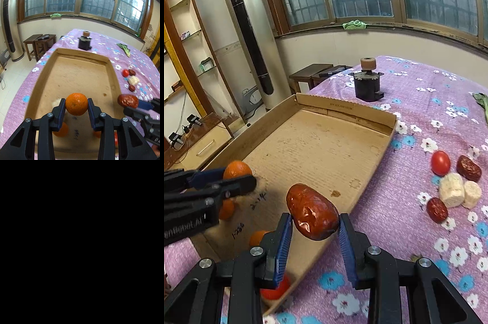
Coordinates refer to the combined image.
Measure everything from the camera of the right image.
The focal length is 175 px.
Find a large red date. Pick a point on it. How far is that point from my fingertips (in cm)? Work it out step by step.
Where the fingertips would meet: at (315, 220), depth ≈ 12.9 cm
Large red date: at (312, 211), depth ≈ 10.4 cm
Forward = object depth - fingertip depth = 10.4 - 12.9 = -2.5 cm
Right of the fingertips ≈ -0.2 cm
Down from the fingertips ≈ -1.3 cm
Distance = sqrt(forward^2 + right^2 + down^2) = sqrt((-2.5)^2 + (-0.2)^2 + (-1.3)^2) = 2.8 cm
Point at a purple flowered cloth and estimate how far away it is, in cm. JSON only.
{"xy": [451, 261], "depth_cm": 12.4}
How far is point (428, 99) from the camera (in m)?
0.313
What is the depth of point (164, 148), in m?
1.391
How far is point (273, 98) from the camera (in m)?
1.836
